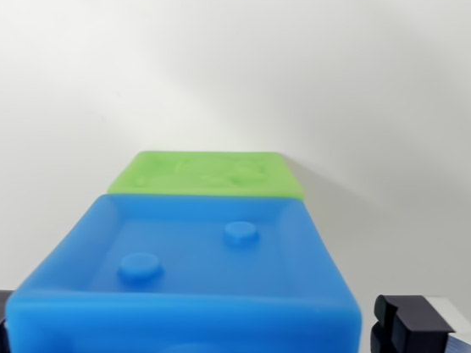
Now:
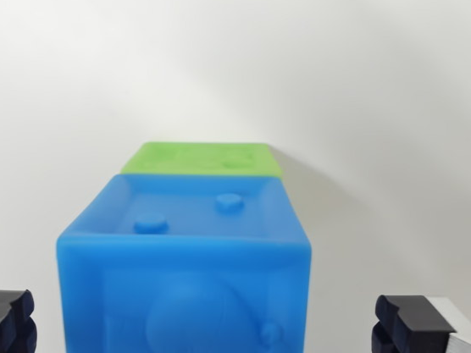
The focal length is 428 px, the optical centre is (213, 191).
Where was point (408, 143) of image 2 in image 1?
[443, 153]
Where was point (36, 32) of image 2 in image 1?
[11, 23]
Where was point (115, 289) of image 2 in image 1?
out of view
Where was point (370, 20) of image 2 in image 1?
[403, 10]
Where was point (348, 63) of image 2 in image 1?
[376, 61]
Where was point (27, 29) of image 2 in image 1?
[1, 19]
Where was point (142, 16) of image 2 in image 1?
[136, 4]
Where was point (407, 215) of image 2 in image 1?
[439, 235]
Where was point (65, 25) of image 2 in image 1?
[46, 15]
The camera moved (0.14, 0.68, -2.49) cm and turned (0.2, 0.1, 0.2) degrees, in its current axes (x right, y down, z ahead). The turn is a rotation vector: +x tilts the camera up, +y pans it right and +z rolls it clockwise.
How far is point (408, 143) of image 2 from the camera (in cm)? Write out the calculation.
Same point in image 1: (443, 153)
Lens distortion: small
Without the rotation = (443, 153) rotated by (-0.2, -0.1, -0.2) degrees = (442, 154)
Shift in x = 442 - 408 = 34 px
Pixels from centre = 442 - 213 = 229 px
Depth = (focal length × move right - pixels from centre × move ahead) / shift = (428 × 0.14 - 229 × (-2.49)) / 34 = (59.92 - (-570.21)) / 34 = 630.13 / 34 = 18.5 cm
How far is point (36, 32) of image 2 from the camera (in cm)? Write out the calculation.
Same point in image 1: (11, 23)
Lens distortion: small
Without the rotation = (11, 23) rotated by (-0.2, -0.1, -0.2) degrees = (10, 25)
Shift in x = 10 - 36 = -26 px
Pixels from centre = 10 - 213 = -203 px
Depth = (focal length × move right - pixels from centre × move ahead) / shift = (428 × 0.14 - (-203) × (-2.49)) / (-26) = (59.92 - 505.47) / (-26) = -445.55 / (-26) = 17.1 cm
